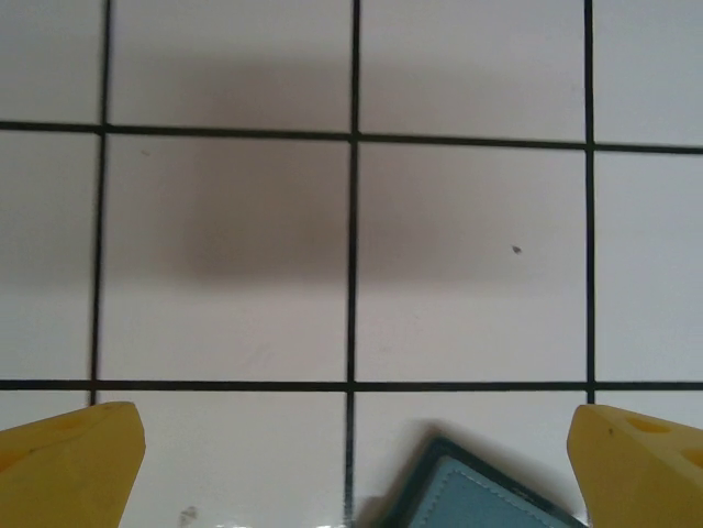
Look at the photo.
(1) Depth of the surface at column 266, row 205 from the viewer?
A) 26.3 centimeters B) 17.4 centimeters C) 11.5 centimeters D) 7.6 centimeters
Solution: B) 17.4 centimeters
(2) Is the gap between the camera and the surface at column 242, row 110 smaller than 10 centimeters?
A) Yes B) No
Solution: B) No
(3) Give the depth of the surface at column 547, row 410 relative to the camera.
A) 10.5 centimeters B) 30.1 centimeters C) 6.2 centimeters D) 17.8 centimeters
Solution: D) 17.8 centimeters
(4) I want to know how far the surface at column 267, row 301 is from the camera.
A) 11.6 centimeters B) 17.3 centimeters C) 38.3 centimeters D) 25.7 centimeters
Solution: B) 17.3 centimeters
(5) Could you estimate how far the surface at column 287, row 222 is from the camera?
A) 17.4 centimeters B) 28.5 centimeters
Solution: A) 17.4 centimeters
